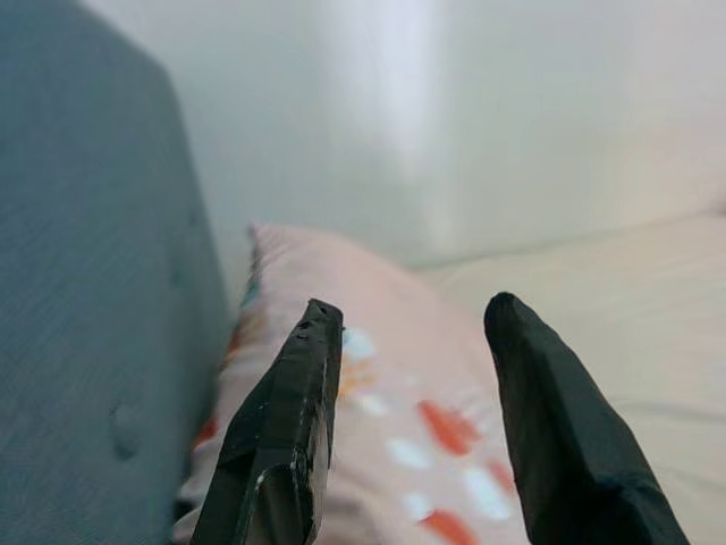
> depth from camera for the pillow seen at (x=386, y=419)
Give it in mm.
242 mm
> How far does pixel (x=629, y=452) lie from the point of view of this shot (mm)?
62 mm
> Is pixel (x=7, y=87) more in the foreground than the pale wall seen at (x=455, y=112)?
yes
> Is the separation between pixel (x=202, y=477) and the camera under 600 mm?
yes
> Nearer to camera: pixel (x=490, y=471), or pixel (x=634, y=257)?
pixel (x=490, y=471)
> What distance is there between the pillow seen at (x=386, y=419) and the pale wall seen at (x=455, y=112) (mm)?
745 mm
